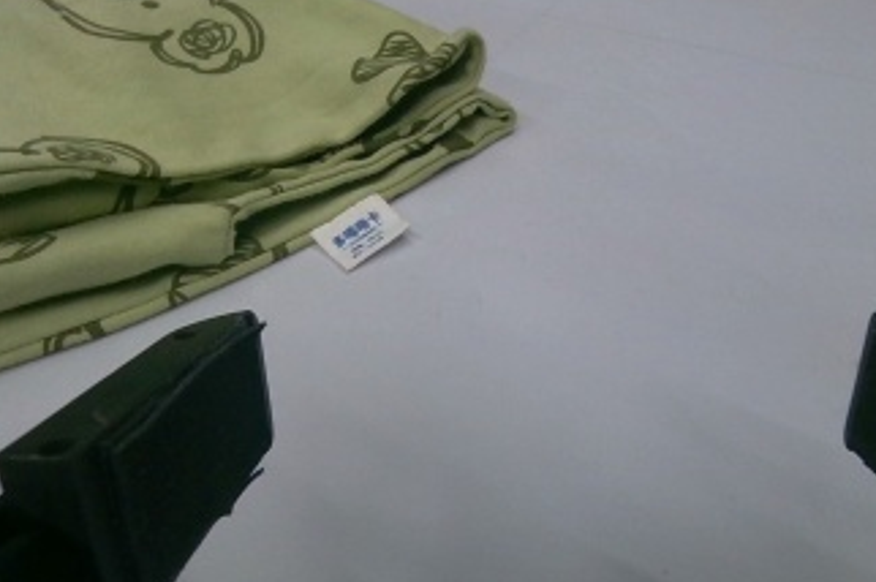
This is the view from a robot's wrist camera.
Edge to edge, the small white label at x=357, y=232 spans 0.026 metres.
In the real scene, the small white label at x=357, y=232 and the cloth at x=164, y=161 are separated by 0.059 metres, point to point.
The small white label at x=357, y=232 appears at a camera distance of 0.189 metres.
